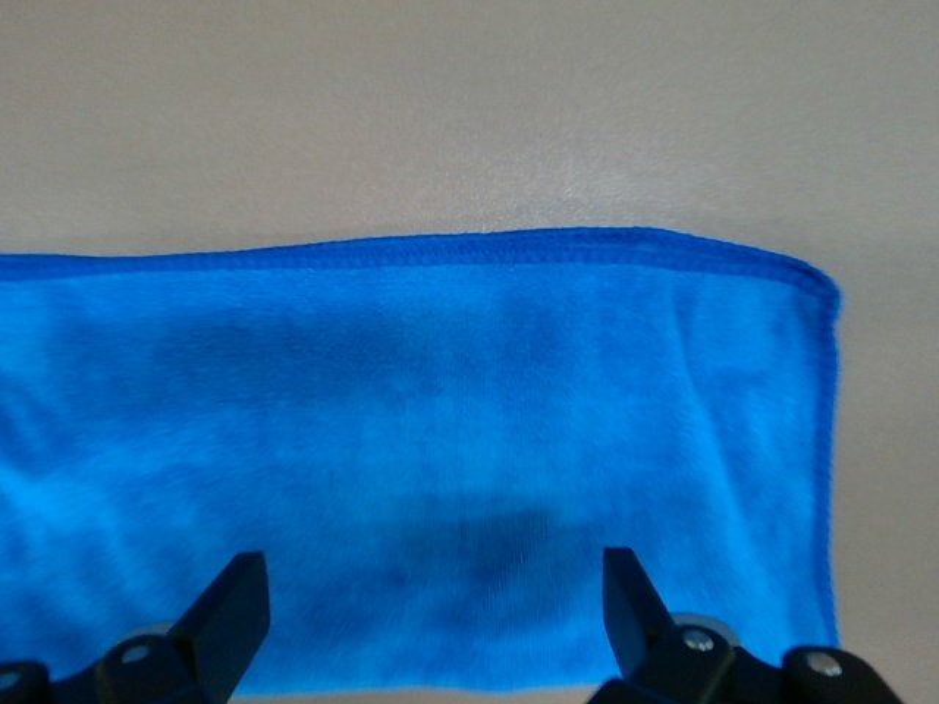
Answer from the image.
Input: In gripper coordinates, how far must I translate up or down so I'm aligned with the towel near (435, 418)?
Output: 1.5 inches up
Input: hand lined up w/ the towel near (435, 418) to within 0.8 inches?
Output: No
